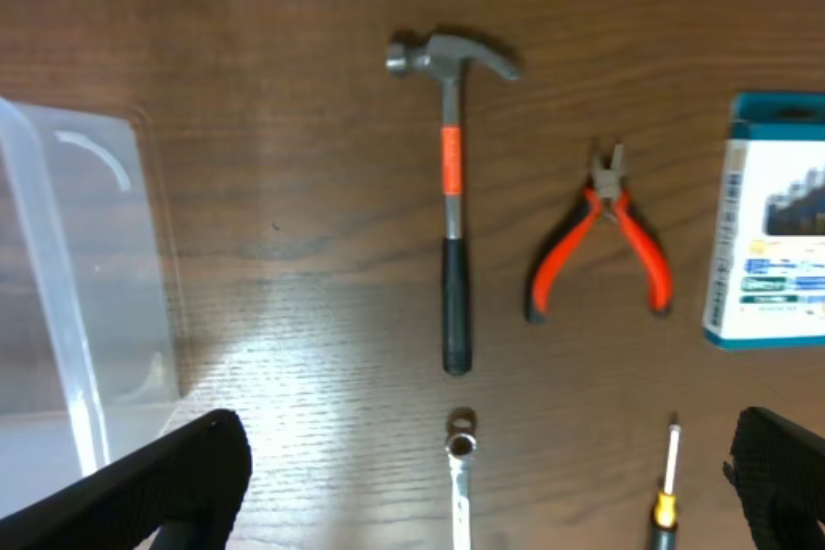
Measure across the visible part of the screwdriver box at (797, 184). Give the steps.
Physical size ≈ 15.0 cm
Endpoints: (775, 347), (810, 94)
Size in pixels = √((810 − 775)² + (347 − 94)²) = 255 px
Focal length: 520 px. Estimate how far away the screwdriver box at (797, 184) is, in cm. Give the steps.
Distance from the camera = focal length × physical size / size in pixels = 520 × 15.0 / 255 = 30.6 cm
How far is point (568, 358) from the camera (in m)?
0.318
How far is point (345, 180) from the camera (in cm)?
27.5
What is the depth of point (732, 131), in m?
0.292
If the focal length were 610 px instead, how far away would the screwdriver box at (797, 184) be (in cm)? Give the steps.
Distance from the camera = focal length × physical size / size in pixels = 610 × 15.0 / 255 = 35.9 cm
